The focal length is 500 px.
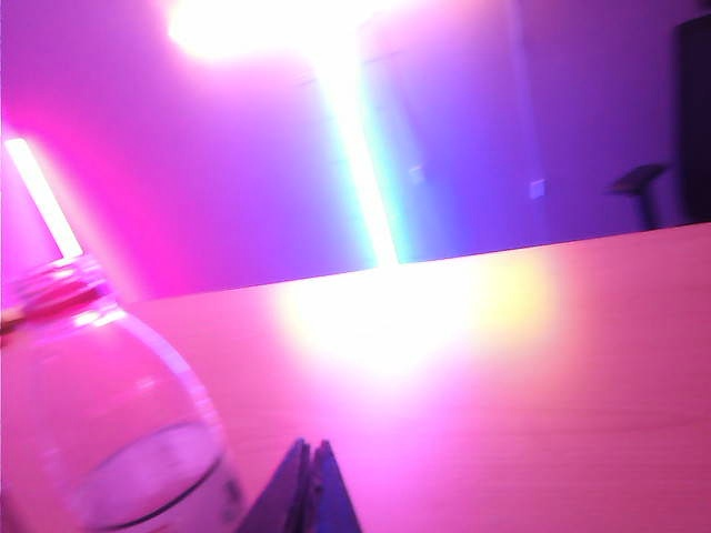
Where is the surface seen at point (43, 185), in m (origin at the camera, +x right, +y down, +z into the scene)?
(-1.496, -0.372, 2.388)

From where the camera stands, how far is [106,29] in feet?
6.673

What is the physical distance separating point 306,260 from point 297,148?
0.483 metres

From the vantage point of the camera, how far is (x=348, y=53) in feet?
5.956

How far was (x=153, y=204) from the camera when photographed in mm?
2314

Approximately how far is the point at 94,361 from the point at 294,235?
1962 mm

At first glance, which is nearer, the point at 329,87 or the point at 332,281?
the point at 332,281

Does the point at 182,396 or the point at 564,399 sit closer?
the point at 182,396

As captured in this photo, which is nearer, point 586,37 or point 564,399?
point 564,399

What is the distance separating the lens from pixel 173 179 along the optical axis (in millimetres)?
2227

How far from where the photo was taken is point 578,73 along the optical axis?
1.628 metres

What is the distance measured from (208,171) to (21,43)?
97.5cm

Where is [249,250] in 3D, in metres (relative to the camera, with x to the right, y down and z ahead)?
(-0.504, -0.065, 2.263)

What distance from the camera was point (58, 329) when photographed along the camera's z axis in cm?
21.8

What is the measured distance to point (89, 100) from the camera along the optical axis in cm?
218.9

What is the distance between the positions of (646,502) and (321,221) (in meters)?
1.864

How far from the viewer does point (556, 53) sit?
162.8 cm

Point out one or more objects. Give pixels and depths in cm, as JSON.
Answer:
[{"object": "bench", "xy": [500, 366], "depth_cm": 45.9}, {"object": "bottle", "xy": [107, 421], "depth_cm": 21.3}]
